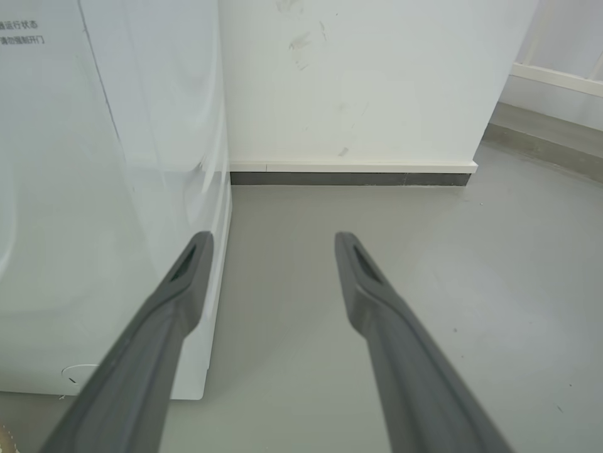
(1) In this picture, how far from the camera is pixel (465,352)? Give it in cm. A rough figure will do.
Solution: It's roughly 56 cm from the lens.
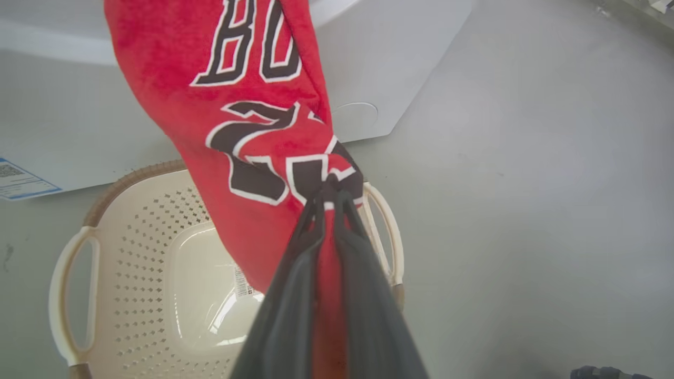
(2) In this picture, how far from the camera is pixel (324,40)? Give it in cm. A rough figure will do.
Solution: It's roughly 26 cm from the lens.
